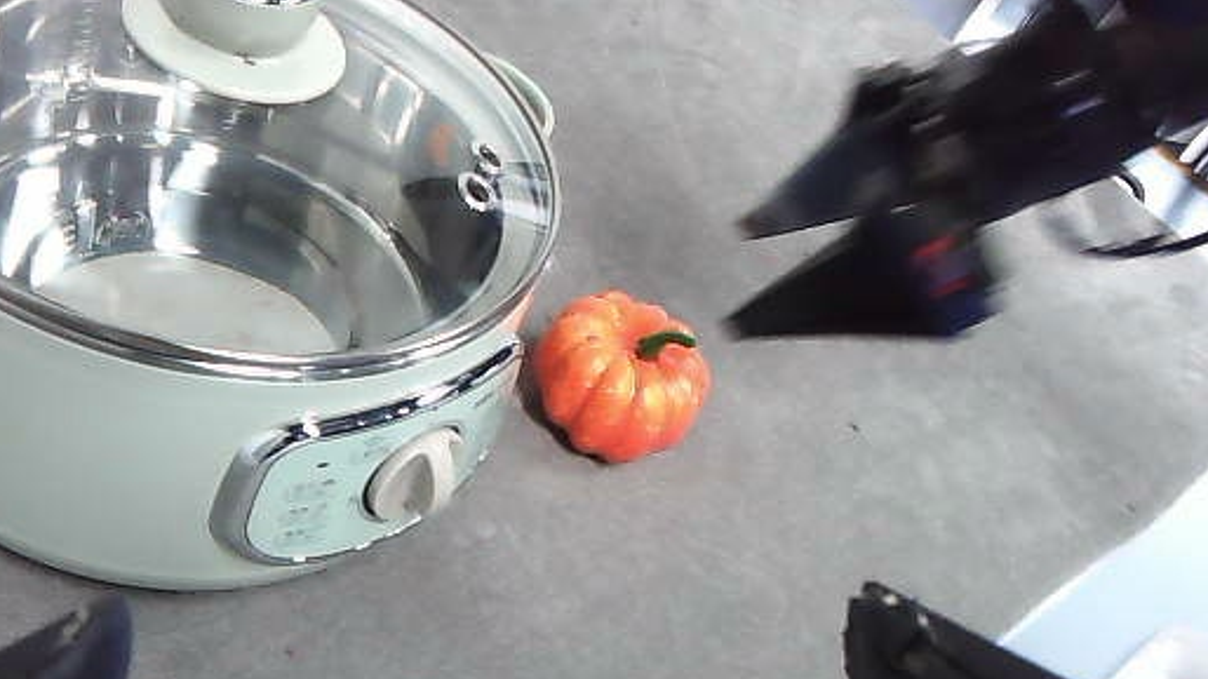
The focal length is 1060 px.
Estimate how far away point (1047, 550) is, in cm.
57.1
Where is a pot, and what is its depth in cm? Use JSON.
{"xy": [186, 219], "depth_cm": 47.9}
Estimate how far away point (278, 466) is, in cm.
32.2
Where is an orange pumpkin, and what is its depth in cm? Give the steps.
Pixel: (621, 370)
Edges: (550, 330), (689, 427)
Size in the image = √((689 − 550)² + (427 − 330)²) = 169 px
Real size ≈ 8.0 cm
Depth = focal length × real size ÷ size in the image = 1060 × 8.0 ÷ 169 = 50.2 cm
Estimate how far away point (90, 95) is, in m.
0.42
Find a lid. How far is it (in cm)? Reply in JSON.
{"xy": [160, 130], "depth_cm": 44.4}
